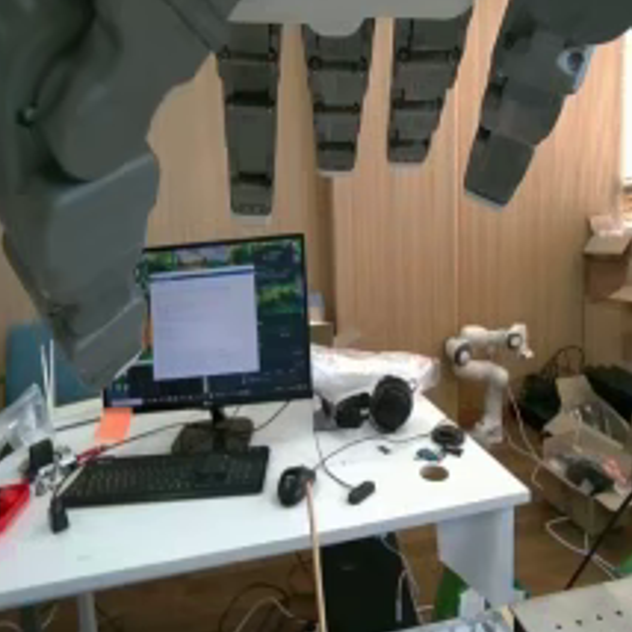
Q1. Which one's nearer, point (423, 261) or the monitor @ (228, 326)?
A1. the monitor @ (228, 326)

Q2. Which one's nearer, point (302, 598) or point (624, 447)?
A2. point (302, 598)

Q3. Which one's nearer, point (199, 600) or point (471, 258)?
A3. point (199, 600)

